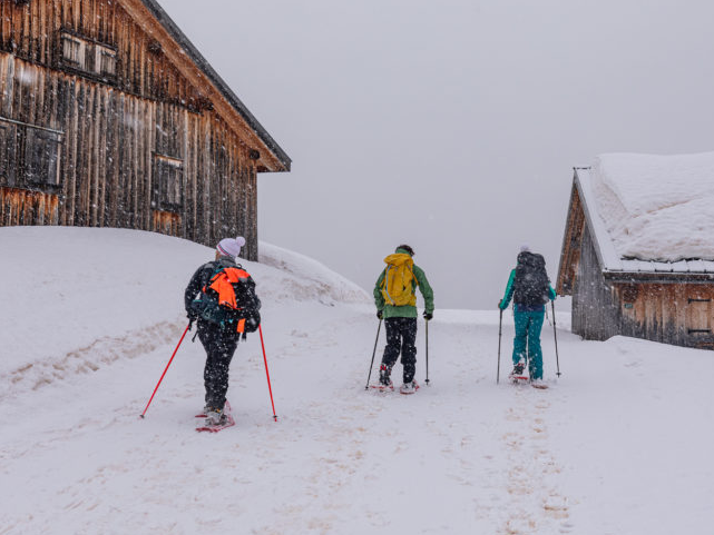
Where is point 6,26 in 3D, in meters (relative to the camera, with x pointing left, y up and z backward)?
(7.62, 5.25, -13.11)

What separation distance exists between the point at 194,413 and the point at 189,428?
0.67 metres

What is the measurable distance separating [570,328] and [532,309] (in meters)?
12.2

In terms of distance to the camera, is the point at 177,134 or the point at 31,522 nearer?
the point at 31,522

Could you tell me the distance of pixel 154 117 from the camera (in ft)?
54.8

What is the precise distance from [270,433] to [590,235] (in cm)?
1065

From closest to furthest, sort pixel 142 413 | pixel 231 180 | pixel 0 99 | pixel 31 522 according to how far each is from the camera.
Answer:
pixel 31 522
pixel 142 413
pixel 0 99
pixel 231 180

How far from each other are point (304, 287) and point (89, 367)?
987 cm

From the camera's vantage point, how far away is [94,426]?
20.3 ft

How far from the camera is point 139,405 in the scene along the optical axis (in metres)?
7.08

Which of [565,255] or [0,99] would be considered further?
[565,255]

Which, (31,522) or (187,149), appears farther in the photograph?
(187,149)

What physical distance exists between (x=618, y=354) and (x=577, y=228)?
894 centimetres

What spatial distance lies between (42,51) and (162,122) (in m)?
3.64

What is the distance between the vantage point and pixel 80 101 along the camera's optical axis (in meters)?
14.8

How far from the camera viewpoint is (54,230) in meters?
13.4

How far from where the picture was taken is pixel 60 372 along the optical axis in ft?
26.0

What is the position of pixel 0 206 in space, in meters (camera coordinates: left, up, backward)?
(7.54, 1.30, -12.94)

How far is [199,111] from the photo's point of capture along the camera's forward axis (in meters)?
18.2

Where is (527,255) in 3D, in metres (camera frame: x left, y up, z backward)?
(-2.67, 0.20, -9.63)

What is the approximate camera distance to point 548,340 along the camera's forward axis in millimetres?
15005

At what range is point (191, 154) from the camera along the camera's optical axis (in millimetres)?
17740

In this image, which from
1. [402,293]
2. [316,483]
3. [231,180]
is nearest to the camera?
[316,483]
